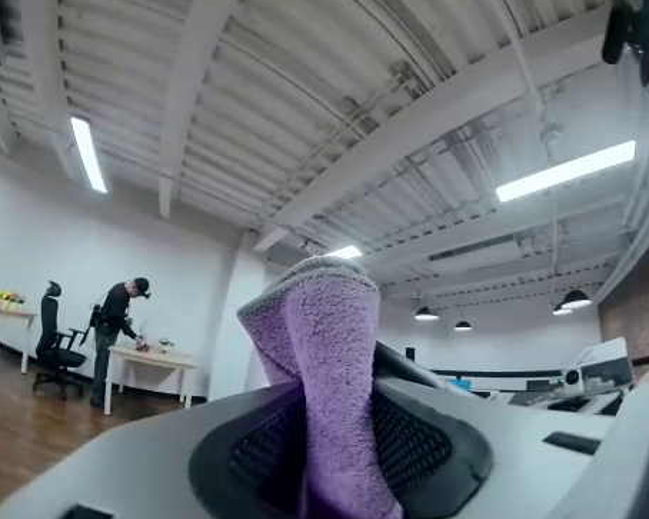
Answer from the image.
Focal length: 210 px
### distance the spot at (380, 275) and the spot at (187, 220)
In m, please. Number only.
3.847

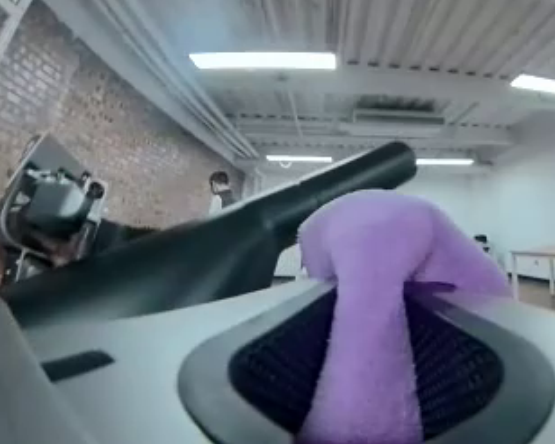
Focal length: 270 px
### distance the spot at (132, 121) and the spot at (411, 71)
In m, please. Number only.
3.025

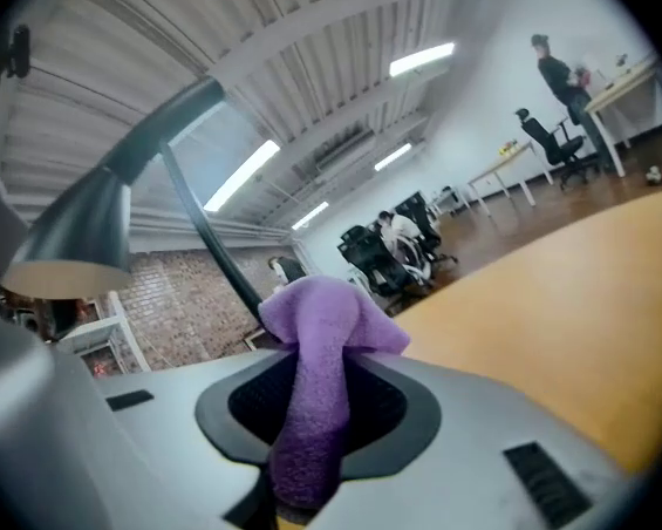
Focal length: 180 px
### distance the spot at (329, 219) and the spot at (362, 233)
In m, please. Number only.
3.081

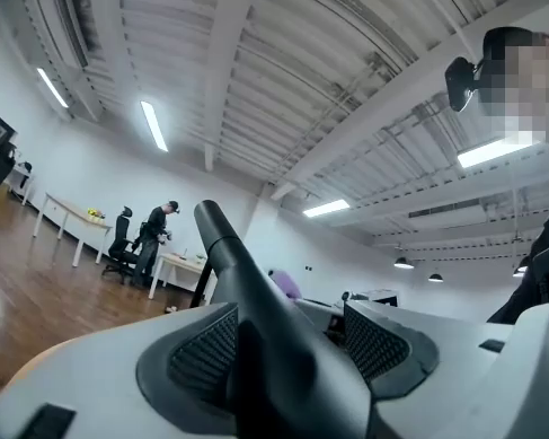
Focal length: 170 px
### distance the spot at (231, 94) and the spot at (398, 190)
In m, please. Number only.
3.020

